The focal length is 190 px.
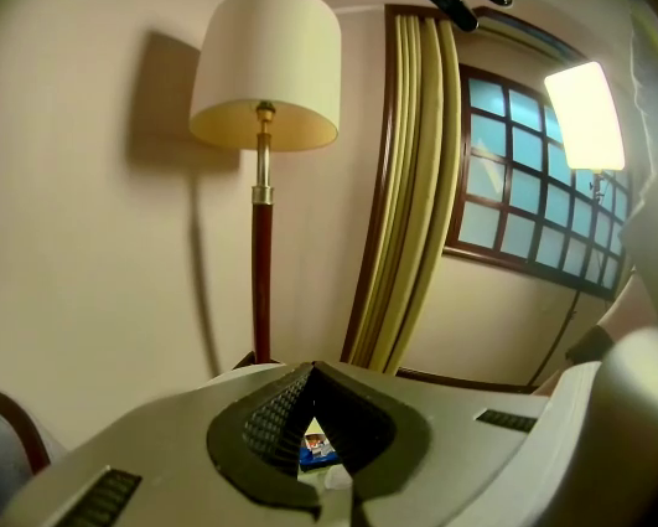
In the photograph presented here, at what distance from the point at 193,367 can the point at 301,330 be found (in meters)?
0.56

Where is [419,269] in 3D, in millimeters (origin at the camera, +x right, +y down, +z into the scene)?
(390, 25, 772)

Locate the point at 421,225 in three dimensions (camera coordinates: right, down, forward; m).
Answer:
(0.373, -0.154, 0.713)

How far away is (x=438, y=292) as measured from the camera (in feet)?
3.28

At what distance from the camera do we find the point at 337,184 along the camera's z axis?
750 mm

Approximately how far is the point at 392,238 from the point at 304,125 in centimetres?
56.1

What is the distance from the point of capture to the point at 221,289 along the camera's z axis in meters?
0.74

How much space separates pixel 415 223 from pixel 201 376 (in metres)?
1.17

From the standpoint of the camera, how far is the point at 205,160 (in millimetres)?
519

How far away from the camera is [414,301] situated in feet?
2.59

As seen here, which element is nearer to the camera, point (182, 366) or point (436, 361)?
point (182, 366)

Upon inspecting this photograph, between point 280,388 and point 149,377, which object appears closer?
point 280,388

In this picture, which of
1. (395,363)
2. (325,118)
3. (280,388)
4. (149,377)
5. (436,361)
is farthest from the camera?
(436,361)

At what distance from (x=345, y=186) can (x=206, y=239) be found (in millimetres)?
589

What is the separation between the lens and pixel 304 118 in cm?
43.8

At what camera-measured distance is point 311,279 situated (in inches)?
34.57

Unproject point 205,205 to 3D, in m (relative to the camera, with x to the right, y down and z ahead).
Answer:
(-0.440, -0.214, 0.572)

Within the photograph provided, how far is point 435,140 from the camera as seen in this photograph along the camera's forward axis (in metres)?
0.63

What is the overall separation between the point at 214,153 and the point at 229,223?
11.41 inches

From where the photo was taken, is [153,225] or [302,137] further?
[302,137]

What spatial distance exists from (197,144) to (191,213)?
0.778 ft

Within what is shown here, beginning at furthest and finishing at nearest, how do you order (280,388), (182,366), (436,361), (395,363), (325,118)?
1. (436,361)
2. (395,363)
3. (182,366)
4. (325,118)
5. (280,388)

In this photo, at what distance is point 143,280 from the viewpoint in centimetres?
39.2
